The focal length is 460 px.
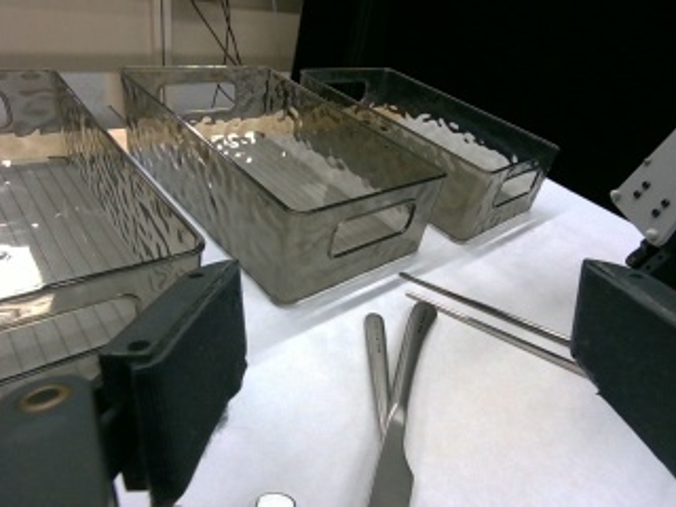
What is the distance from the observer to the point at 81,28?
4.206 feet

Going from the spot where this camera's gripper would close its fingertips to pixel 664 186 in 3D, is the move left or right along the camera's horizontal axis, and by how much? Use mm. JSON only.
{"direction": "right", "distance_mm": 173}

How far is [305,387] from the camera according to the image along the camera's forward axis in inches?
10.43

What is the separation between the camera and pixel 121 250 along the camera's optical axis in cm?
32.9

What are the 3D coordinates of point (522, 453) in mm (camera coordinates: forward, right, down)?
(252, 105, 114)

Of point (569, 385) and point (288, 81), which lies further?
point (288, 81)

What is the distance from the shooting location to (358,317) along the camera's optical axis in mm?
320

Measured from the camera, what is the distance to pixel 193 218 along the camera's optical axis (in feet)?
1.24

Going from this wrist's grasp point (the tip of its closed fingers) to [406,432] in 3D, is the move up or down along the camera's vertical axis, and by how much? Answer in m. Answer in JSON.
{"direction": "down", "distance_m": 0.092}

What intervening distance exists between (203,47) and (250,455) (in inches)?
59.36

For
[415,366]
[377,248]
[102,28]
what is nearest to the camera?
[415,366]

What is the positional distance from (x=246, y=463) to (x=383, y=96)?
0.52 meters

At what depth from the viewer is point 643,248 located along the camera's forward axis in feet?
0.97

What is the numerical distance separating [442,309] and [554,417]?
10.6 centimetres

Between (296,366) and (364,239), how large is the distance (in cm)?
15.2

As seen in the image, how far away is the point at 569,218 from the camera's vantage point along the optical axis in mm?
517

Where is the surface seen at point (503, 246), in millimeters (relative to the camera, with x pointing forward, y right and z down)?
(437, 163, -7)

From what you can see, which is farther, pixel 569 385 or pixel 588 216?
pixel 588 216

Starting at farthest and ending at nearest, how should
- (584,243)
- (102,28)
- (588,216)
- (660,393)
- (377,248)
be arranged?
(102,28)
(588,216)
(584,243)
(377,248)
(660,393)

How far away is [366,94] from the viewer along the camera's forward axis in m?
0.61

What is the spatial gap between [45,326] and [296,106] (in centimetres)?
31.5

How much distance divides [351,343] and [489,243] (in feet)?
0.67

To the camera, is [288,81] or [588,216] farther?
[588,216]

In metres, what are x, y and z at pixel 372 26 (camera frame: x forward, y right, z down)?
(1.141, 0.089, -0.569)

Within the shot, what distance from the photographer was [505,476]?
238mm

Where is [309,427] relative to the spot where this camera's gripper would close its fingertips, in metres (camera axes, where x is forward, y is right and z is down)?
(0.132, -0.033, 0.085)

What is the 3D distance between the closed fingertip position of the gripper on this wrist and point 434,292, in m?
0.25
